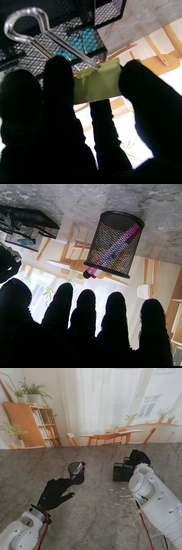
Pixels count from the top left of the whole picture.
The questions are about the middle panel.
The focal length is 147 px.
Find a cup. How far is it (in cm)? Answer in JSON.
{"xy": [113, 244], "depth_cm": 25.3}
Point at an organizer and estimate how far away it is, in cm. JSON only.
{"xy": [22, 226], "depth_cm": 42.6}
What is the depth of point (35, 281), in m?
0.738
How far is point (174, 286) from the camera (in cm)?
44.6
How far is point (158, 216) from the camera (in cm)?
21.4
